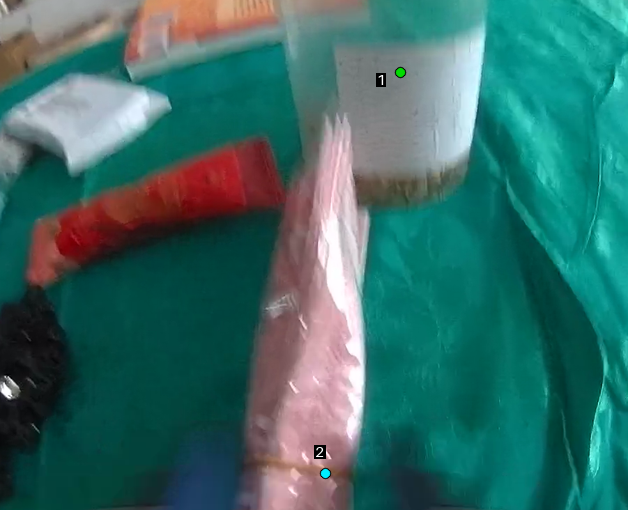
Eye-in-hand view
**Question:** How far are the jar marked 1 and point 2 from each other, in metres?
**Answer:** 0.116 m

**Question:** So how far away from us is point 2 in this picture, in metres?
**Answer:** 0.088 m

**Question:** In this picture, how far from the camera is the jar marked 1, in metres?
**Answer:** 0.126 m

